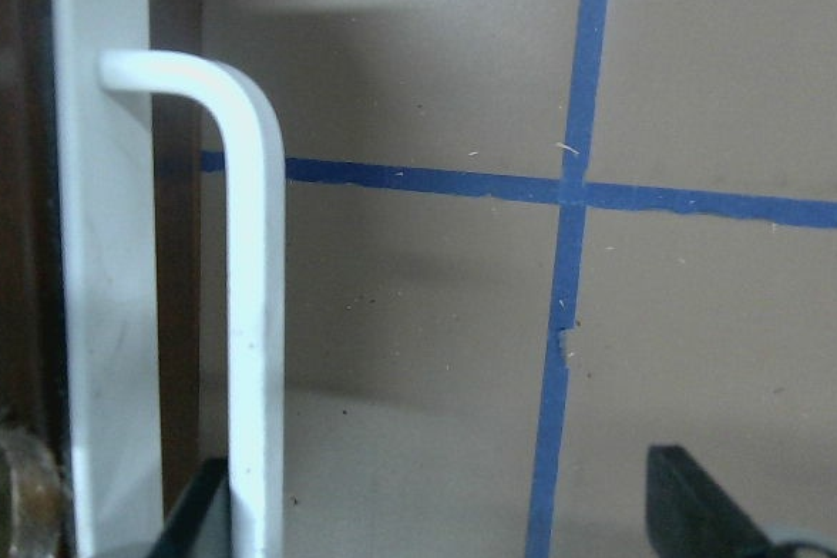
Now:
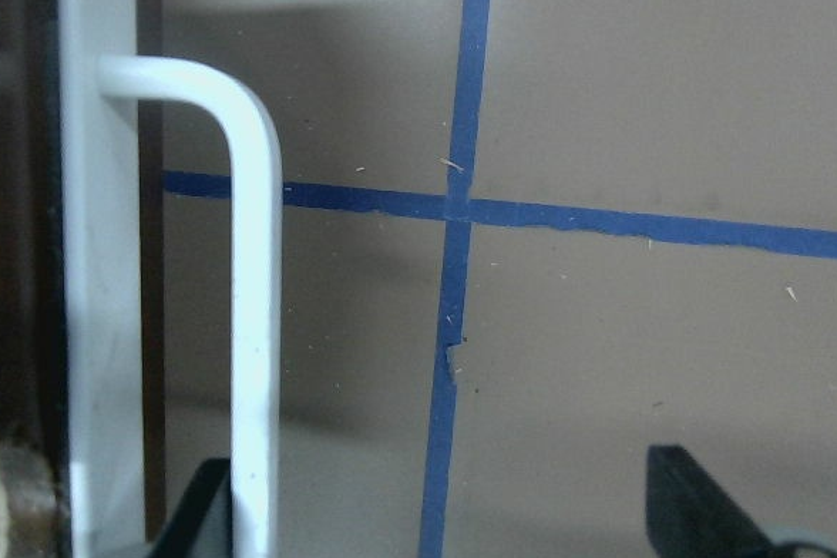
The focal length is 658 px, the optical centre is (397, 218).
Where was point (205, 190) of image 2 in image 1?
[317, 175]
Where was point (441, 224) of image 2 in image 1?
[555, 208]
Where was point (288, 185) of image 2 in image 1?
[399, 170]
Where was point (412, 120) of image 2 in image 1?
[526, 104]
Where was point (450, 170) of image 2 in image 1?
[565, 153]
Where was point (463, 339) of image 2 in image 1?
[576, 323]
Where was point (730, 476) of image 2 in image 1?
out of view
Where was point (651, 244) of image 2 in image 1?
[775, 227]
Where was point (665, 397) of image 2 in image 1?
[787, 384]
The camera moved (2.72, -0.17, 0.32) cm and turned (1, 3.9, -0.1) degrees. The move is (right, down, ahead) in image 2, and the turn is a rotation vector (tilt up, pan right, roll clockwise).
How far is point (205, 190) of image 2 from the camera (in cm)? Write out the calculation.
Same point in image 1: (317, 175)
Lens distortion: small
Corrected for the turn = (317, 175) rotated by (-1, -3.9, 0.1) degrees = (271, 186)
Disparity in x = 271 - 205 = 66 px
Pixels from centre = 271 - 397 = -126 px
Depth = (focal length * move right - pixels from centre * move ahead) / disparity = (658 * 2.72 - (-126) * 0.32) / 66 = (1789.76 - (-40.32)) / 66 = 1830.08 / 66 = 27.7 cm
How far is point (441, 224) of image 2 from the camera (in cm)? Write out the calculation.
Same point in image 1: (555, 208)
Lens distortion: small
Corrected for the turn = (555, 208) rotated by (-1, -3.9, 0.1) degrees = (508, 220)
Disparity in x = 508 - 441 = 67 px
Pixels from centre = 508 - 397 = 111 px
Depth = (focal length * move right - pixels from centre * move ahead) / disparity = (658 * 2.72 - 111 * 0.32) / 67 = (1789.76 - 35.52) / 67 = 1754.24 / 67 = 26.2 cm
